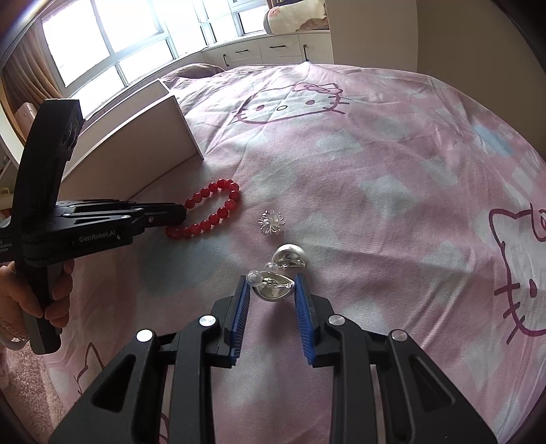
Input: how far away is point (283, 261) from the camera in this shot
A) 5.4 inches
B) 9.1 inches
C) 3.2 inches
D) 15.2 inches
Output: A)
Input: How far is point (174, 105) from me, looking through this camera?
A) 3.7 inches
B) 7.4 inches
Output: B)
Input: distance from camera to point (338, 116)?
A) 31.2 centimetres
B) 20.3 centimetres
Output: B)
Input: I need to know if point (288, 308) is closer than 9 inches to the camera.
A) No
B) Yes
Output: B)
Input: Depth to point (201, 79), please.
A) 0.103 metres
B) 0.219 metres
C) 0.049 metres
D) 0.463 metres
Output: D)
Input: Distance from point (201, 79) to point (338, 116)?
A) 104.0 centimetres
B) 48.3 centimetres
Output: B)
